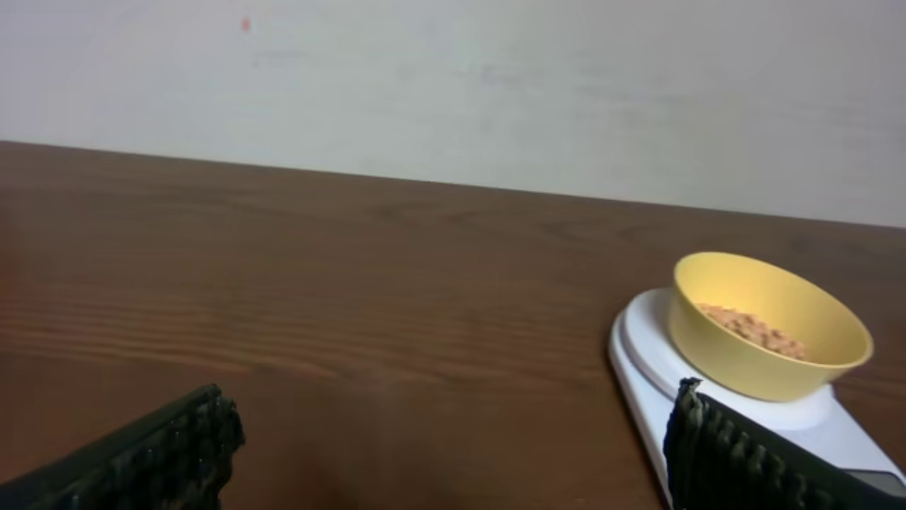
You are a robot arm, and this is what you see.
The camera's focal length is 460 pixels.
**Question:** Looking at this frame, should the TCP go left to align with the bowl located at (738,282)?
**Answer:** no

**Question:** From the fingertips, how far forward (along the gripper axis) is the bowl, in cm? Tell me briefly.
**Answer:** Estimated 23.5cm.

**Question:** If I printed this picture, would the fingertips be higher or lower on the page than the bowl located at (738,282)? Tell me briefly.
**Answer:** The fingertips are lower in the picture.

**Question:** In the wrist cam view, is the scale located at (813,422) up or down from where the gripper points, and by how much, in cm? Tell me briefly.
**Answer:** Should be 15.1cm down.

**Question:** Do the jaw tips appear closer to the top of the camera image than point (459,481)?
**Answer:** Yes.

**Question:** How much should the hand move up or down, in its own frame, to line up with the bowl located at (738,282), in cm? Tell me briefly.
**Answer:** It's 10.0cm down.

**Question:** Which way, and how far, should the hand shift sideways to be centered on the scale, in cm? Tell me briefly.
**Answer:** Just about 22.8cm right.

